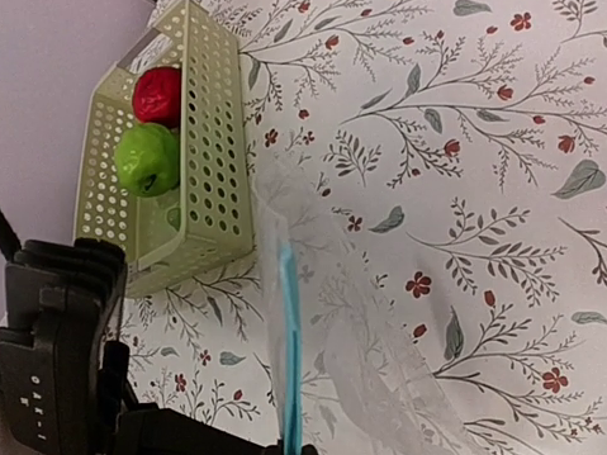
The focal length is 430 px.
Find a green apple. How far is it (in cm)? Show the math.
Pixel: (148, 150)
Opposite edges: (146, 124), (146, 197)
Size in pixels = 197 - 124 = 73 px
True size: about 7.5 cm
Depth = focal length * true size / size in pixels = 430 * 7.5 / 73 = 44.2 cm
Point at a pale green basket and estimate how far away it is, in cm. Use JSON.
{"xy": [210, 204], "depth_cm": 34.1}
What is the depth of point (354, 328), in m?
0.289
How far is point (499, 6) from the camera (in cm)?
25.9
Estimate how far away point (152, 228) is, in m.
0.486
